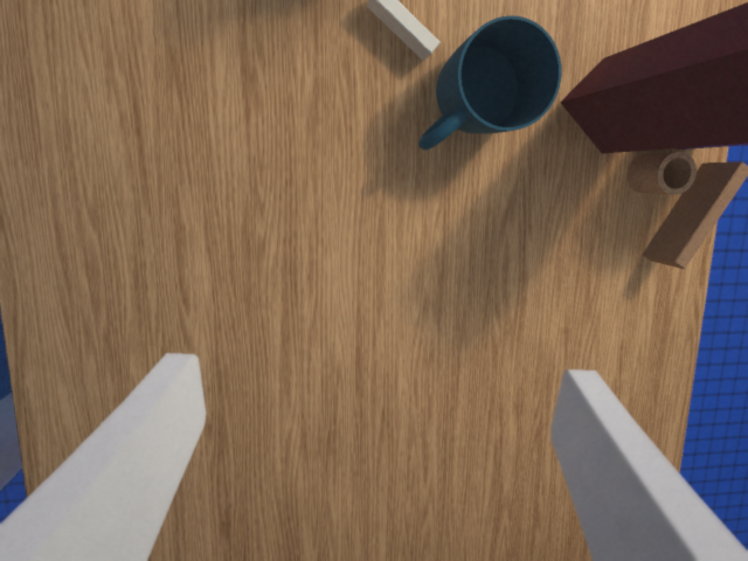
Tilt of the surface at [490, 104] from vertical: 90 degrees
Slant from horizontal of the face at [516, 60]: 85 degrees
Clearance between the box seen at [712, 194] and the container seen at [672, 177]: 2.5 centimeters
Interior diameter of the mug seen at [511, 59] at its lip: 6.9 centimeters
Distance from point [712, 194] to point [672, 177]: 3.4 centimeters
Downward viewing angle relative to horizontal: 76 degrees
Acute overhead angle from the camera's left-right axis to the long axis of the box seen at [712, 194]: 59 degrees
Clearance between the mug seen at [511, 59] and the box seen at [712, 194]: 17.4 centimeters
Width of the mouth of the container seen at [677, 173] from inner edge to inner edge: 2.5 centimeters
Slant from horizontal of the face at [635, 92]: 90 degrees
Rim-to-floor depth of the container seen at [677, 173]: 3.3 centimeters
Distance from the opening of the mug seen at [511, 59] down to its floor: 6.2 centimeters
